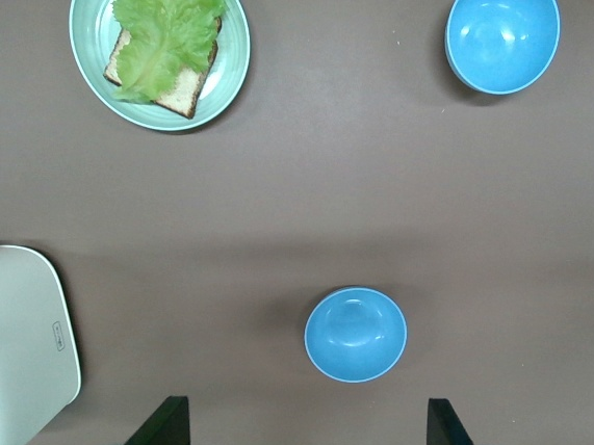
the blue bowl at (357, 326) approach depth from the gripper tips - 0.40 m.
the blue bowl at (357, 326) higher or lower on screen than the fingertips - Higher.
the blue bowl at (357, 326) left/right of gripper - Right.
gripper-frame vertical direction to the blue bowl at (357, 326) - Down.
